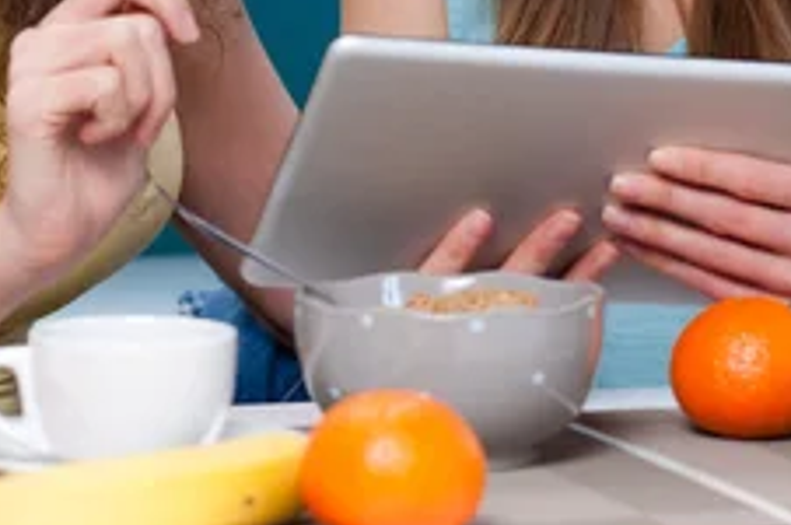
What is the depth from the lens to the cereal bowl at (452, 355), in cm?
131.1
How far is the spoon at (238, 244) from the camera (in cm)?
150.9
